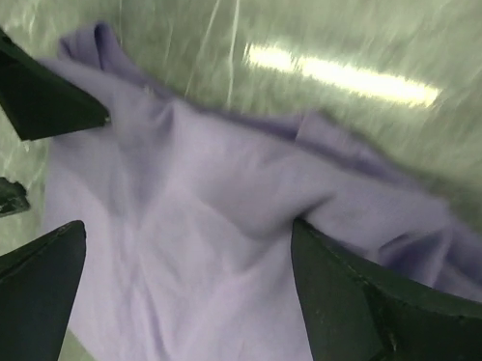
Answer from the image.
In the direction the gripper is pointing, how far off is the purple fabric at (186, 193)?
43 millimeters.
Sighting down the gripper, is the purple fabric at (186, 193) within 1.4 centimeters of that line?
Nope.
